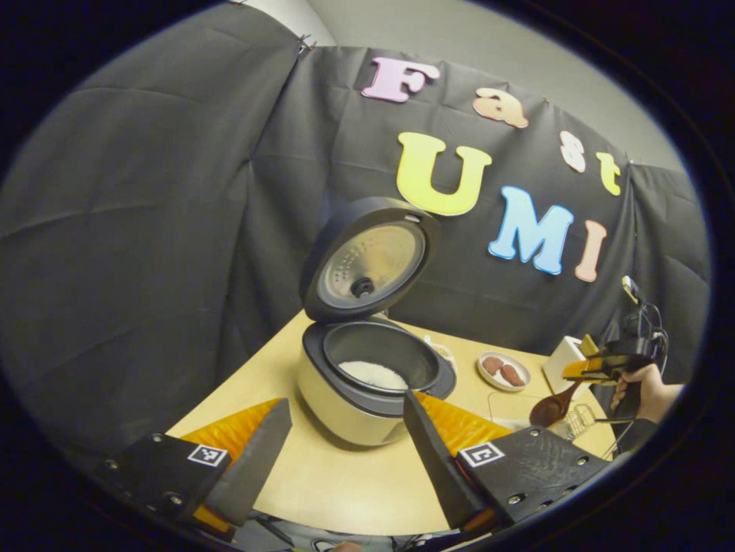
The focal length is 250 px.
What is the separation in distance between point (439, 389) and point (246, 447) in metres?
0.35

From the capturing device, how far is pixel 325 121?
77.3 centimetres

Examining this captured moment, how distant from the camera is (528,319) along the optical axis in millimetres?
887

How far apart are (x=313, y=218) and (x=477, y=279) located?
668 millimetres

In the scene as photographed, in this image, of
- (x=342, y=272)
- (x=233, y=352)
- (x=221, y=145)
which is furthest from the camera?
(x=233, y=352)

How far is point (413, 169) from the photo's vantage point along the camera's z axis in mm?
790

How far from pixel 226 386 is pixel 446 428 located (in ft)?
1.55

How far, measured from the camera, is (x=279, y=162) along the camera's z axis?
0.79 meters

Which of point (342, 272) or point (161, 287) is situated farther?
point (161, 287)

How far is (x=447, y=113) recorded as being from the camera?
722mm

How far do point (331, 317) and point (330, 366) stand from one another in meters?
0.13

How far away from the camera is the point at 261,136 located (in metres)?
0.75

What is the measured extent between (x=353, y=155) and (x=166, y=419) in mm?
1378

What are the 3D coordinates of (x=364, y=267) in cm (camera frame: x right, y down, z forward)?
(-0.6, -1.8, 44.0)

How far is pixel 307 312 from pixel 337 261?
0.12 metres

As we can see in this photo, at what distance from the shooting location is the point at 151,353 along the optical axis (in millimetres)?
519

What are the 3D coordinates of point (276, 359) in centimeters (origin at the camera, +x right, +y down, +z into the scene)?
(-21.8, 22.9, 52.7)

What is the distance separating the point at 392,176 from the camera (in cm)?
80.5

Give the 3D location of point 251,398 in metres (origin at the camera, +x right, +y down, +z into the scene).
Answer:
(-0.224, 0.273, 0.385)

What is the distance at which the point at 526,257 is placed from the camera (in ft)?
2.72

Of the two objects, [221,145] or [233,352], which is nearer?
[221,145]

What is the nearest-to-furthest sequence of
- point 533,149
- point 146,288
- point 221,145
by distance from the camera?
point 146,288 → point 221,145 → point 533,149

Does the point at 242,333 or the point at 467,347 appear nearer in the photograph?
the point at 467,347
